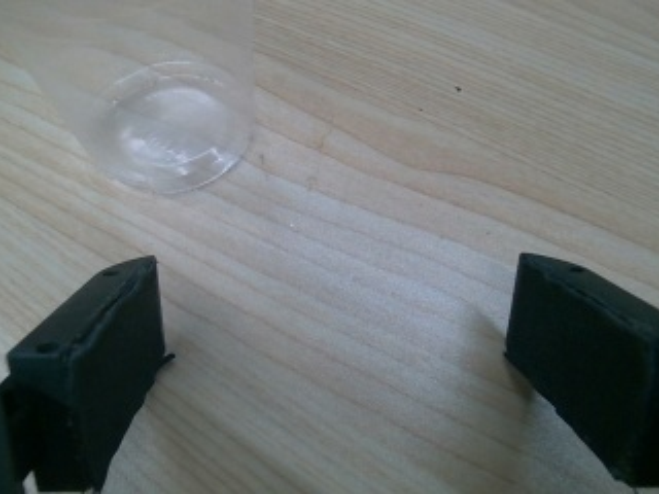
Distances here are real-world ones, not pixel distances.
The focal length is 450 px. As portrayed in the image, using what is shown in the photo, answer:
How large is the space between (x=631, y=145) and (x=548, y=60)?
0.130 feet

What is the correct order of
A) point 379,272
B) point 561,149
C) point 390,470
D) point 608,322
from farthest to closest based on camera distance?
point 561,149 > point 379,272 > point 390,470 > point 608,322

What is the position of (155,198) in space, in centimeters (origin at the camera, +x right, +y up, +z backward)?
(-4.7, 1.3, -11.8)

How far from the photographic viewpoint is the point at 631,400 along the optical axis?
6.4 cm

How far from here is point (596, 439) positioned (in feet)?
0.229

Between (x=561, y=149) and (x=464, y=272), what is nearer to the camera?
(x=464, y=272)

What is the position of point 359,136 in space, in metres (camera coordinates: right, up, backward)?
(0.009, 0.033, -0.133)

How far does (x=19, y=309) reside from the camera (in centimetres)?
10.1

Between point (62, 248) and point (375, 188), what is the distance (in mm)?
84

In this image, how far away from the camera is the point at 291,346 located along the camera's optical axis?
10.1 centimetres

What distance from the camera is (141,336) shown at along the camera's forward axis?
7.5cm

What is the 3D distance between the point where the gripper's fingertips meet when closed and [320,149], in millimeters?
39

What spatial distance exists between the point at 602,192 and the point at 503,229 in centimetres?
3.2

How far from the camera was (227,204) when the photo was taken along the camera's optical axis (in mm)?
119

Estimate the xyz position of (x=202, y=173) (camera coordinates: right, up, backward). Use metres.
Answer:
(-0.035, 0.020, -0.121)

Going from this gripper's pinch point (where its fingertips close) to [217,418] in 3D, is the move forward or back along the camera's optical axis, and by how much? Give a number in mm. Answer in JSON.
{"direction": "back", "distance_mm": 20}

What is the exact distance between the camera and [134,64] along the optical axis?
0.144 metres

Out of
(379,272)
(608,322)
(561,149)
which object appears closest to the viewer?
(608,322)

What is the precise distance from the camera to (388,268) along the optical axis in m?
0.113

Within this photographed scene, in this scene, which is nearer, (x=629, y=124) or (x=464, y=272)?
(x=464, y=272)

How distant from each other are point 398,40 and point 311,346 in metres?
0.112

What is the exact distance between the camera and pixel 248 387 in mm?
96

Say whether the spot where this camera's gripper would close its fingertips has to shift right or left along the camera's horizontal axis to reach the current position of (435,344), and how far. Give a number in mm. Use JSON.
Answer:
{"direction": "right", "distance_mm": 24}

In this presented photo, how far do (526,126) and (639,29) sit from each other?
6.9 cm

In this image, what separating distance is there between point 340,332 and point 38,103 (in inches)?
4.64

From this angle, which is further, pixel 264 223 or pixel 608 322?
pixel 264 223

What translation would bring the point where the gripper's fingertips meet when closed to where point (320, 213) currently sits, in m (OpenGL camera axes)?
(-0.003, 0.016, -0.007)
